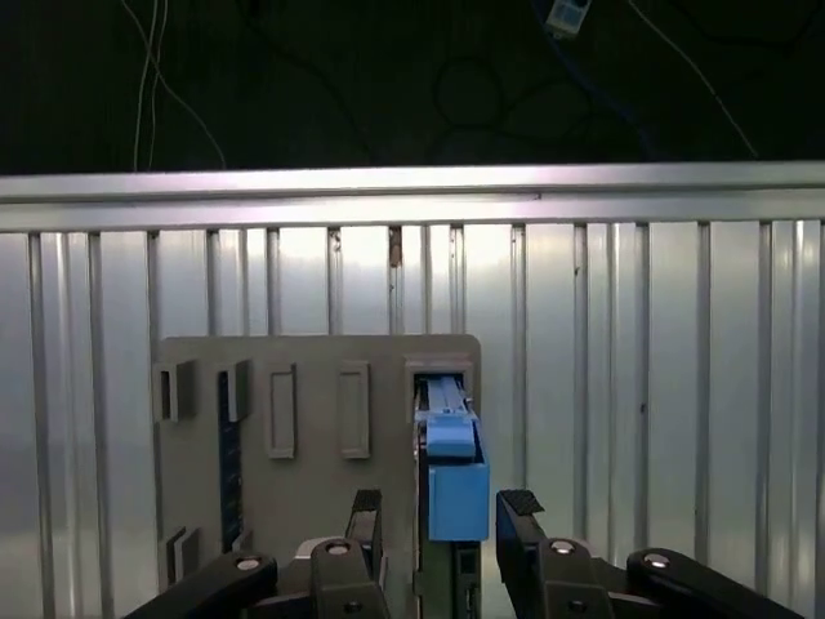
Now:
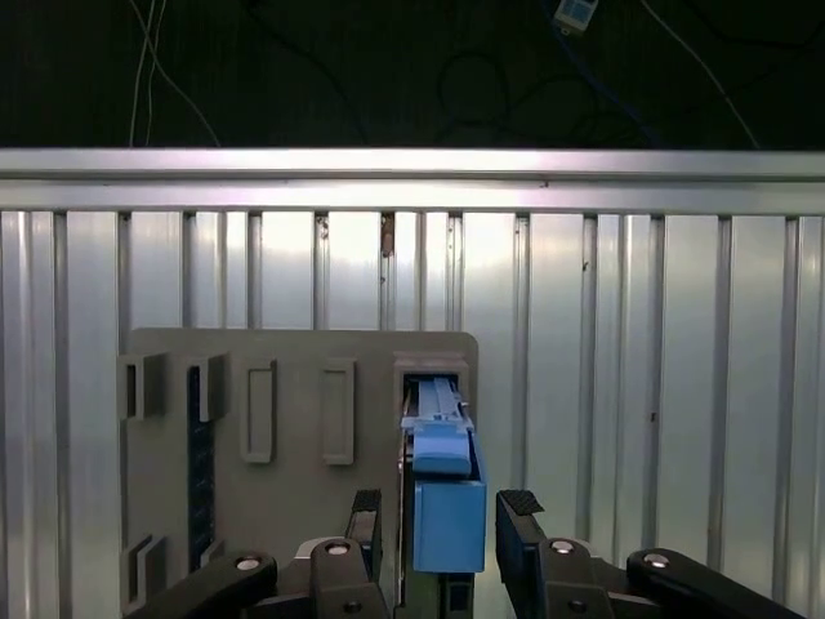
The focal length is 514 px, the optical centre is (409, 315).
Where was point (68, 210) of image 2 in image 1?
[101, 231]
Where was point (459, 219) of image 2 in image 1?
[460, 231]
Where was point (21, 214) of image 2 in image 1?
[58, 235]
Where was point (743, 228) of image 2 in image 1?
[721, 233]
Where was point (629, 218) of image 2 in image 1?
[616, 226]
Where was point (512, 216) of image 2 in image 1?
[509, 226]
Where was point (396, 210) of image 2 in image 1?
[402, 224]
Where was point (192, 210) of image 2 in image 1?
[215, 228]
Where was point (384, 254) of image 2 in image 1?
[393, 264]
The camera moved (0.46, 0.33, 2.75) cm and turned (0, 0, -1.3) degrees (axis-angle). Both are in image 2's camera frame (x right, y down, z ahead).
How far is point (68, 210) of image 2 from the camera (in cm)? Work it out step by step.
Match in image 1: (101, 231)
Lens distortion: small
With the camera's turn undone = (101, 231) rotated by (0, 0, 1.3) degrees = (103, 224)
Parallax in x = 103 - 68 = 35 px
Pixels from centre = 103 - 409 = -306 px
Depth = (focal length * move right - pixels from centre * move ahead) / parallax = (514 * 0.46 - (-306) * 2.75) / 35 = (236.44 - (-841.5)) / 35 = 1077.94 / 35 = 30.8 cm
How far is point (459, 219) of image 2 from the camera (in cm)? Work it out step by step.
Match in image 1: (460, 231)
Lens distortion: small
With the camera's turn undone = (460, 231) rotated by (0, 0, 1.3) degrees = (462, 232)
Parallax in y = 232 - 219 = 13 px
Pixels from centre = 232 - 315 = -83 px
Depth = (focal length * move down - pixels from centre * move ahead) / parallax = (514 * 0.33 - (-83) * 2.75) / 13 = (169.62 - (-228.25)) / 13 = 397.87 / 13 = 30.6 cm
